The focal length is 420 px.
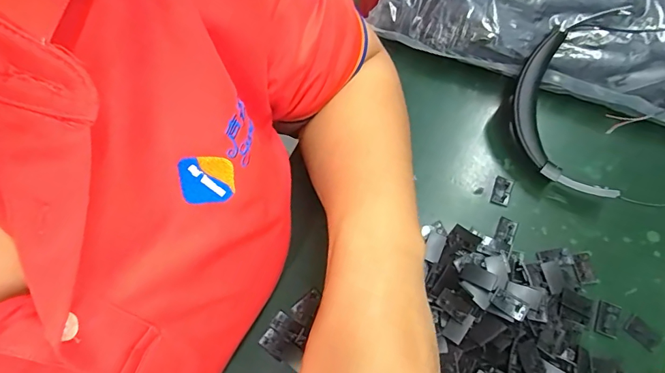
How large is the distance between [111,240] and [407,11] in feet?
1.082

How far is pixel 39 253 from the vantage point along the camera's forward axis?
0.154m

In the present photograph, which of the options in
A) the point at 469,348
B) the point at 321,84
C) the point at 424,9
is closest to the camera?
the point at 321,84

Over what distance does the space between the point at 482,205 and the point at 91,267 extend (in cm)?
30.4

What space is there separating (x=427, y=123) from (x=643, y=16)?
0.635 feet

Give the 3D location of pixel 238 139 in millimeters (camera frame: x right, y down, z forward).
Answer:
(-44, -22, 194)

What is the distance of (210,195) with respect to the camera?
0.659ft

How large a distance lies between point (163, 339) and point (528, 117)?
33.5cm

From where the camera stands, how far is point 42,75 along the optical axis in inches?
5.29

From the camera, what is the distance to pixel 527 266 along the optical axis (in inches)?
13.58

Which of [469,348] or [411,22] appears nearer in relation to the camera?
[469,348]

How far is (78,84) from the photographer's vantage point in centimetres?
13.9

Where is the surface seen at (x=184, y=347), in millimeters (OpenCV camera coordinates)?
(-77, 83, 216)

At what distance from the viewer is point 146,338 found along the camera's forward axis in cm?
20.3

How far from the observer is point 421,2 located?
0.392m

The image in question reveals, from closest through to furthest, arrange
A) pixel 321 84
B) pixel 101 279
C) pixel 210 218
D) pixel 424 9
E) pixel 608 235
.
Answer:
1. pixel 101 279
2. pixel 210 218
3. pixel 321 84
4. pixel 608 235
5. pixel 424 9

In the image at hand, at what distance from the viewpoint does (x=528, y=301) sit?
32.0cm

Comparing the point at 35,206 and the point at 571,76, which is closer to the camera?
the point at 35,206

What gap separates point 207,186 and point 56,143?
67 mm

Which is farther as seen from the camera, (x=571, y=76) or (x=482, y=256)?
(x=571, y=76)

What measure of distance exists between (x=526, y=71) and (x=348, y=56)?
18.7 centimetres

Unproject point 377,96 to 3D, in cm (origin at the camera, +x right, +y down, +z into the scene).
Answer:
(3.1, -6.3, 29.5)

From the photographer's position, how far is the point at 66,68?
137mm
